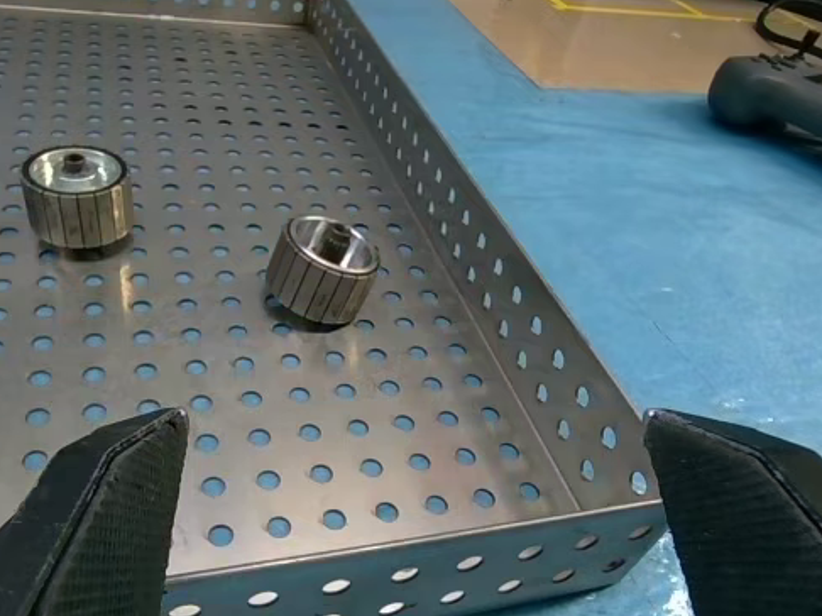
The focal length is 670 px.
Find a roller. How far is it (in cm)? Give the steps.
Pixel: (322, 269)
Endpoints: (297, 317), (344, 223)
Apparent span = sqrt((344 - 297)^2 + (317 - 223)^2) = 105 px
Real span: about 3.5 cm
Depth = focal length * real span / apparent span = 670 * 3.5 / 105 = 22.3 cm
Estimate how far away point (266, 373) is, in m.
0.211
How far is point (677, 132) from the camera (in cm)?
41.3
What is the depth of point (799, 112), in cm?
40.0
